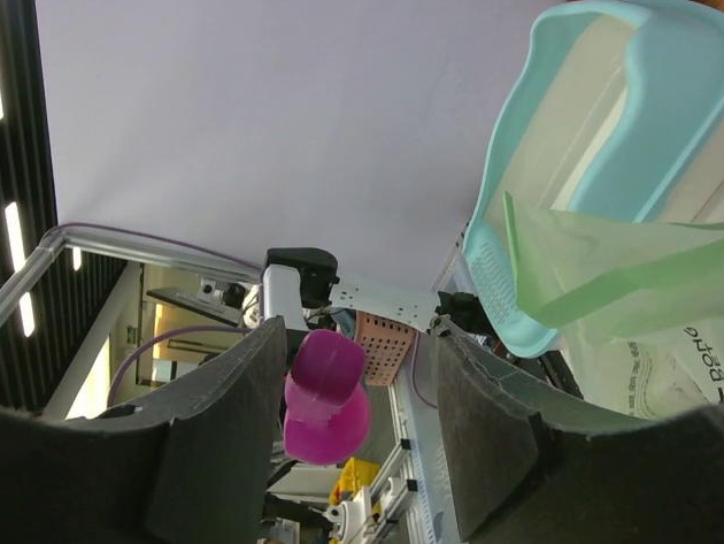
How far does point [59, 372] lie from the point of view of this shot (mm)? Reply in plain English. Measured from the camera, point [59, 372] is 4138 mm away.
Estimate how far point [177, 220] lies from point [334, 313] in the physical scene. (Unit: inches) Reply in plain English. Between point [334, 313] and point [177, 220], the distance is 18.2 in.
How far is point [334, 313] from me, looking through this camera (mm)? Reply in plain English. The distance from the camera to point [334, 313] is 1221 mm.
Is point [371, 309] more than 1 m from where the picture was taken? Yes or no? no
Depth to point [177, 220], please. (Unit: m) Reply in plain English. From where the picture was taken, point [177, 220] is about 1.035 m away.
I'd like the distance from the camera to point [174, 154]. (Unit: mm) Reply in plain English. Looking through the camera, point [174, 154] is about 934 mm away.
